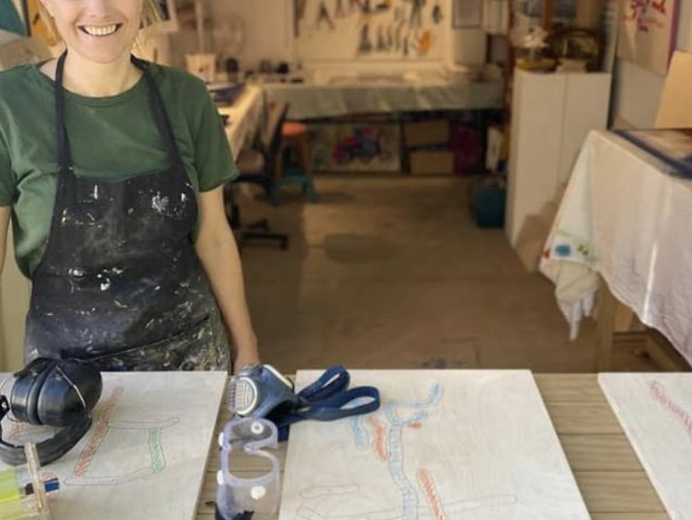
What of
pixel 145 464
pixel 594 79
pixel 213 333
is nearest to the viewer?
pixel 145 464

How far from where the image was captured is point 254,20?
5.40 metres

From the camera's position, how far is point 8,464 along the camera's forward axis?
906 mm

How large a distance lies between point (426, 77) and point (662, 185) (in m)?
3.65

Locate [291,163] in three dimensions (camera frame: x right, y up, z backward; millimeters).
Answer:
(-343, 611, -5245)

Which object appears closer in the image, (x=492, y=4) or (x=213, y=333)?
(x=213, y=333)

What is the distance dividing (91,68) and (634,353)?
218 centimetres

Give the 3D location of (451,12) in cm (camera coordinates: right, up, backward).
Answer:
(70, 164, -542)

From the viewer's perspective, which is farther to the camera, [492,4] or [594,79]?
[492,4]

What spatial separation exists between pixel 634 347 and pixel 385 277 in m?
1.28

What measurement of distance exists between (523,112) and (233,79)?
2078 mm

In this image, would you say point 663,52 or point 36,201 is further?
point 663,52

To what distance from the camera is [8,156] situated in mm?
1220

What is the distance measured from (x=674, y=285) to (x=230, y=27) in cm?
402

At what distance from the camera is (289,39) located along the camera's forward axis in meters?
5.44

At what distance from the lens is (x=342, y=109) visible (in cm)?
515

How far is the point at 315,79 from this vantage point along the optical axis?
541 centimetres

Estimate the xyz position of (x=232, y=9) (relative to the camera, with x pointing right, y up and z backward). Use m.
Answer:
(-0.73, 1.61, -5.36)

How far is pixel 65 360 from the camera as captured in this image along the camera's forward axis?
0.99m

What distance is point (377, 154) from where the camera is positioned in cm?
550

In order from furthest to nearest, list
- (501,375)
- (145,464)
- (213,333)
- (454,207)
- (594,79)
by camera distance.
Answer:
1. (454,207)
2. (594,79)
3. (213,333)
4. (501,375)
5. (145,464)

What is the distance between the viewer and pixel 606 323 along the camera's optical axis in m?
2.63

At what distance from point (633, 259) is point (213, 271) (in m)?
1.28
